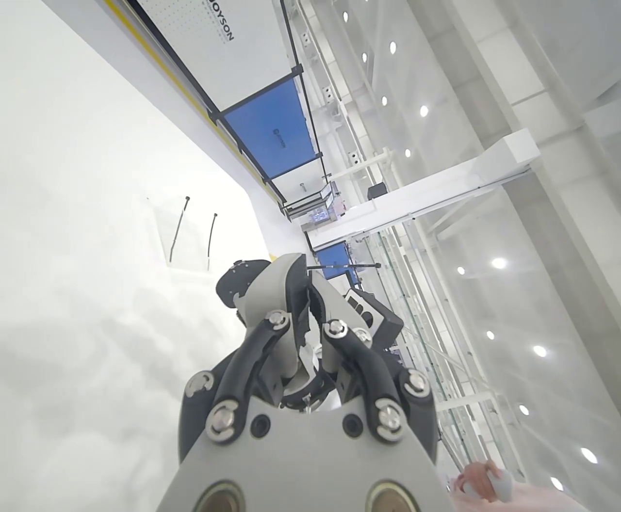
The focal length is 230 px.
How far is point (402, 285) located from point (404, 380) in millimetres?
5225

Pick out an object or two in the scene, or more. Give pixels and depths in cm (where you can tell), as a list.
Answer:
- clear holder (193, 240)
- black zip tie (346, 266)
- white bench (73, 194): 21.0 cm

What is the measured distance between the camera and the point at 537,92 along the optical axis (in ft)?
6.341

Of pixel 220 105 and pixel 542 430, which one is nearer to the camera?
pixel 220 105

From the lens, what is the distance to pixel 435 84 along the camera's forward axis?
3.002 metres

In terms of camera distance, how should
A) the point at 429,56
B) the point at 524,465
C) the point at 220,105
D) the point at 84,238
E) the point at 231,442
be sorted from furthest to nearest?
the point at 524,465, the point at 429,56, the point at 220,105, the point at 84,238, the point at 231,442

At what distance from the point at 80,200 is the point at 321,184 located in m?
3.691

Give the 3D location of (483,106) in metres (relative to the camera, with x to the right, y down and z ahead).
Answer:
(2.084, -1.909, 2.495)

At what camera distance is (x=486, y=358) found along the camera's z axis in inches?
149.28

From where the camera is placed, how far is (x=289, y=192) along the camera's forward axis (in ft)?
11.702

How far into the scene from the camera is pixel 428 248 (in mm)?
4407

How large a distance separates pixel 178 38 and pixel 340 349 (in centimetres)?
230.1

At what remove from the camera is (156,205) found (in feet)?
1.046

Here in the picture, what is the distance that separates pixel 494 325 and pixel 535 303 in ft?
2.988

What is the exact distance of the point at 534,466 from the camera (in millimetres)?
3164

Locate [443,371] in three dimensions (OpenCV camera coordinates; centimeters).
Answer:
(280.6, 204.6, 442.4)

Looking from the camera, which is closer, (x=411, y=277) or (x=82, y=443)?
(x=82, y=443)

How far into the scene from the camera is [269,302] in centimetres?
10.5
